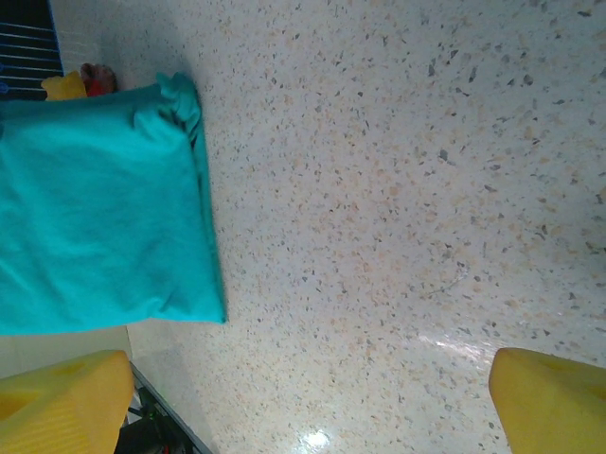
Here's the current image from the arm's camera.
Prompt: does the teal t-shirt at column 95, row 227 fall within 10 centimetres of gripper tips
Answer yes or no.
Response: No.

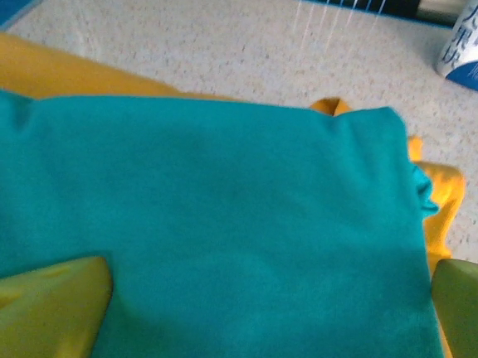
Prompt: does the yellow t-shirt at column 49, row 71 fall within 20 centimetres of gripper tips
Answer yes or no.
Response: Yes.

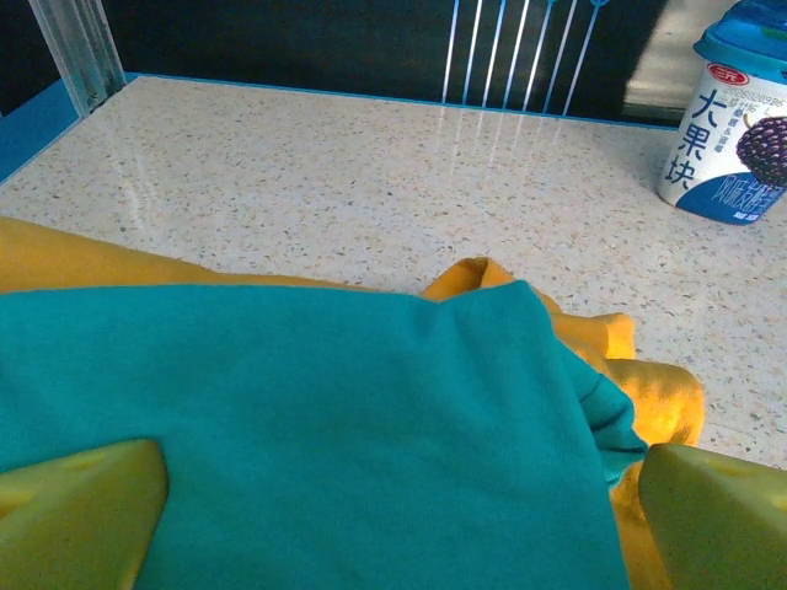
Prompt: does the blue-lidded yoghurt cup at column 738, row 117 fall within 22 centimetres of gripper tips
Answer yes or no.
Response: No.

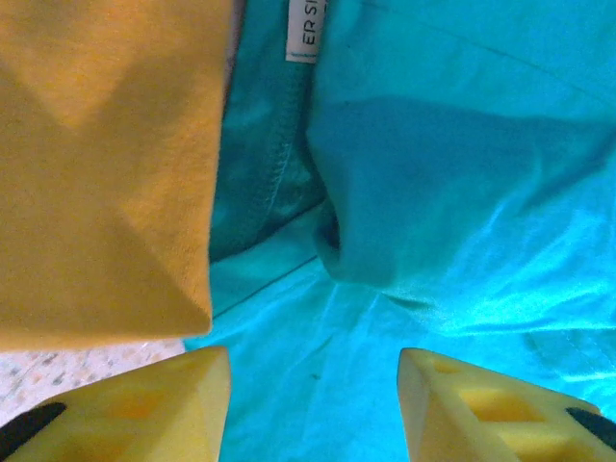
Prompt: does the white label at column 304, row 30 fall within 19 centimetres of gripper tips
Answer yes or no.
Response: Yes.

